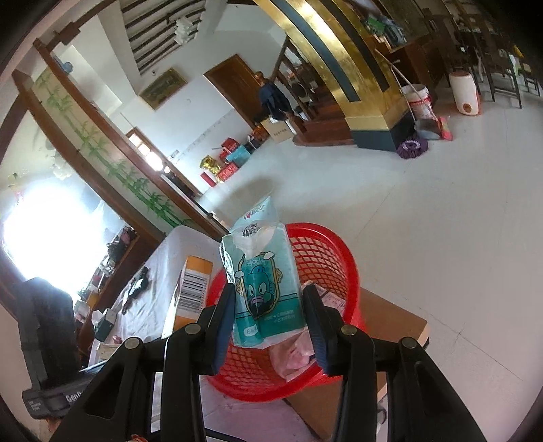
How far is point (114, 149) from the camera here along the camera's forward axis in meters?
0.855

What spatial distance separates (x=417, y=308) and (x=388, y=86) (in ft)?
5.310

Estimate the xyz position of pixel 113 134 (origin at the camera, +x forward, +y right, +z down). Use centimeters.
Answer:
(79.1, -82.2, -53.3)

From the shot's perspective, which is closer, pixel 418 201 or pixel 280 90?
pixel 418 201

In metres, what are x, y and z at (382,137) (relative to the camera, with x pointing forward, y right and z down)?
(1.420, 0.971, -0.812)

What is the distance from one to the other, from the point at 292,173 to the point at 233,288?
2377mm

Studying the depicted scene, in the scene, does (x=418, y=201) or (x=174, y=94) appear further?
(x=174, y=94)

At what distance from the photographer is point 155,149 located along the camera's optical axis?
11.889 feet

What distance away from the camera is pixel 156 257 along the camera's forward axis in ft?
2.449

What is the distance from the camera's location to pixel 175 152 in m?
3.870

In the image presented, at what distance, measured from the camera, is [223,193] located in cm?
355.1

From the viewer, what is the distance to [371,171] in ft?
4.856

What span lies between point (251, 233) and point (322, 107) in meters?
2.945

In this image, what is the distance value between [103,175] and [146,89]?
3.852 metres

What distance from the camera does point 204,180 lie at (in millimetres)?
4177

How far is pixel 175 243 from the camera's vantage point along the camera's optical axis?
678mm
